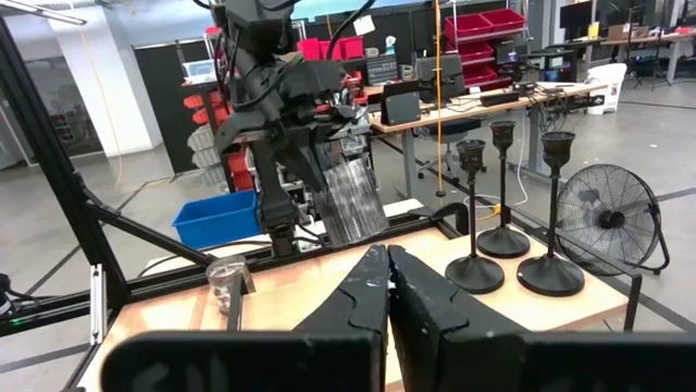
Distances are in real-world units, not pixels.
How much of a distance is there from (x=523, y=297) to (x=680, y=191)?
302.1cm

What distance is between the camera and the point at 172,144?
15.317 feet

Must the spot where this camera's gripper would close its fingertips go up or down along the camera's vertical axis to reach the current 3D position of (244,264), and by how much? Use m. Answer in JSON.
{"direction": "down", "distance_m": 0.106}

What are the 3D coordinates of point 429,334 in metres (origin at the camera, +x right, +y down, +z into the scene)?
(0.015, 0.025, 0.065)

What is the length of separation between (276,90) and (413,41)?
16.809 ft

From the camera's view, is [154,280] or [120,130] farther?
[120,130]

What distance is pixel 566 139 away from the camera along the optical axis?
1.106ft

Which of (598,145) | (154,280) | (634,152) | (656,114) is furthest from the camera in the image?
(656,114)

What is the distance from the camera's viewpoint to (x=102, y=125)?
15.952 ft

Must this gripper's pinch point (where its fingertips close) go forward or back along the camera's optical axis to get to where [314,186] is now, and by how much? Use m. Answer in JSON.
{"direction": "forward", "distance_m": 0.296}

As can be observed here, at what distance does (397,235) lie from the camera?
847 mm

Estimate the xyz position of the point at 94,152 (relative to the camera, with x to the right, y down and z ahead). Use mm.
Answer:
(-3662, -656, 5014)

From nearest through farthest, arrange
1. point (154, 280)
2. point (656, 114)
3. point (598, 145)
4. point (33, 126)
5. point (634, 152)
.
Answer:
point (33, 126) < point (154, 280) < point (634, 152) < point (598, 145) < point (656, 114)

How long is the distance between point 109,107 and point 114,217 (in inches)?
203.57

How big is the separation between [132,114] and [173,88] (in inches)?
35.80

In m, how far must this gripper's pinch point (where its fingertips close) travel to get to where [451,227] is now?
0.760

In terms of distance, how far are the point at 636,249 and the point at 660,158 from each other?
1.929 metres

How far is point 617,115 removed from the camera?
174.69 inches

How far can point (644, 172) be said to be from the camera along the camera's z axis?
112.37 inches

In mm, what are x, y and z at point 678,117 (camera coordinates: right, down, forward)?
(3763, -939, 4025)

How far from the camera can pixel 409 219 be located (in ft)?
2.910

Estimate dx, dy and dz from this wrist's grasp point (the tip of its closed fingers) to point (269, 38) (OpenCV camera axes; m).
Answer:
(-0.093, -0.182, 0.251)

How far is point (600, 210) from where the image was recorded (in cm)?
173.6

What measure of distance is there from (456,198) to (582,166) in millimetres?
1241

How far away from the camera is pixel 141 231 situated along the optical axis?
713 millimetres

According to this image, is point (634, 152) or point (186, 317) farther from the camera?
point (634, 152)

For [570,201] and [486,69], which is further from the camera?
[486,69]
